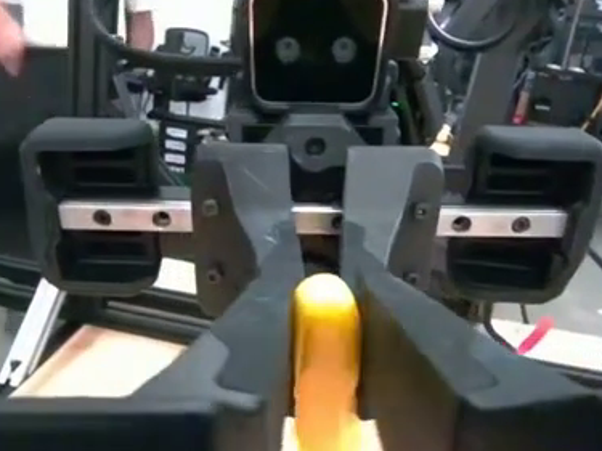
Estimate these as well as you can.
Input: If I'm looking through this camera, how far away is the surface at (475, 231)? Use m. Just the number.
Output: 0.175
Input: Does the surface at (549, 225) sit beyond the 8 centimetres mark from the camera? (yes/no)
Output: Yes.
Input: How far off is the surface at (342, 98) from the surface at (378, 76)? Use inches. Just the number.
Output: 0.6
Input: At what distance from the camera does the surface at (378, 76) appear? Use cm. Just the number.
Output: 17.6
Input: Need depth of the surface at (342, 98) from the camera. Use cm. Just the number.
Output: 18.3
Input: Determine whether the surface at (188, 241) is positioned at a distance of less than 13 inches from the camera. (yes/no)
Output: Yes.
